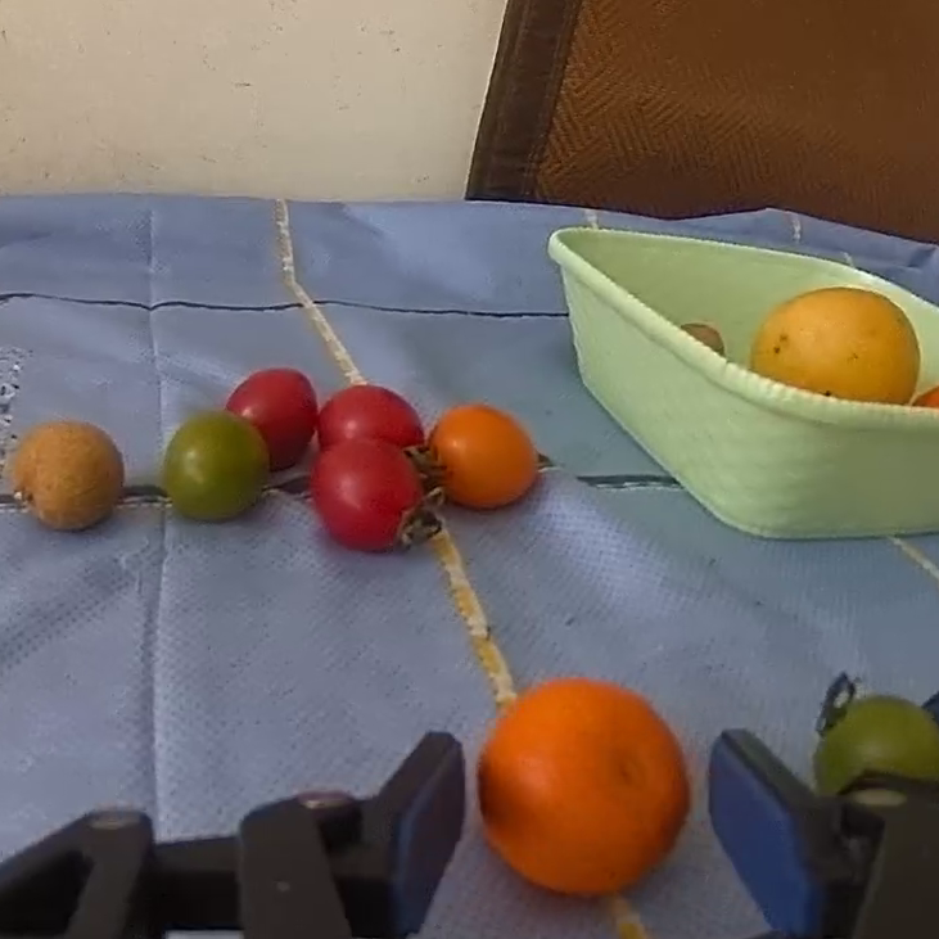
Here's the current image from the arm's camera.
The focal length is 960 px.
Question: What would you say the width of the orange located at x=581, y=771 is?
Answer: It's about 0.035 meters across.

Question: Could you tell me how far apart the blue cloth located at x=10, y=678 and the orange located at x=581, y=771 really are?
Answer: Best guess: 0.120 meters.

Question: Give me the depth of the blue cloth.
Answer: Roughly 0.168 meters from the viewpoint.

